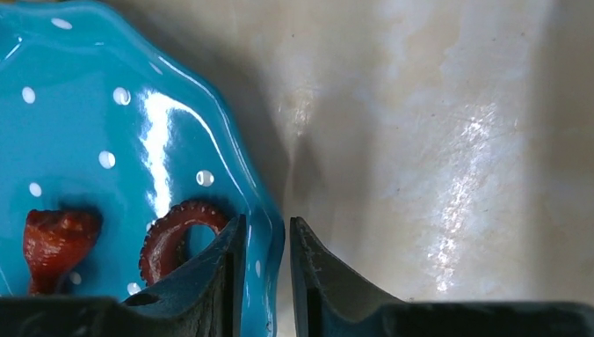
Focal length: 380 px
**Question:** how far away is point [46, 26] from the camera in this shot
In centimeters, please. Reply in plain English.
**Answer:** The z-distance from the camera to point [46, 26] is 14.1 centimeters.

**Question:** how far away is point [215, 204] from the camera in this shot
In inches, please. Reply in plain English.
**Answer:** The range from the camera to point [215, 204] is 6.1 inches.

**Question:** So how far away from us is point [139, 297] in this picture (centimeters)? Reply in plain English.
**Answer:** Point [139, 297] lies at roughly 7.3 centimeters from the camera.

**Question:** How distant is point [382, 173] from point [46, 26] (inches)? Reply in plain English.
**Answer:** The distance of point [46, 26] from point [382, 173] is about 5.6 inches.

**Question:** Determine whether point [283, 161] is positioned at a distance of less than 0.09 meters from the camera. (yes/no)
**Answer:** no

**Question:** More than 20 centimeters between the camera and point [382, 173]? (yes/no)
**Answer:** no

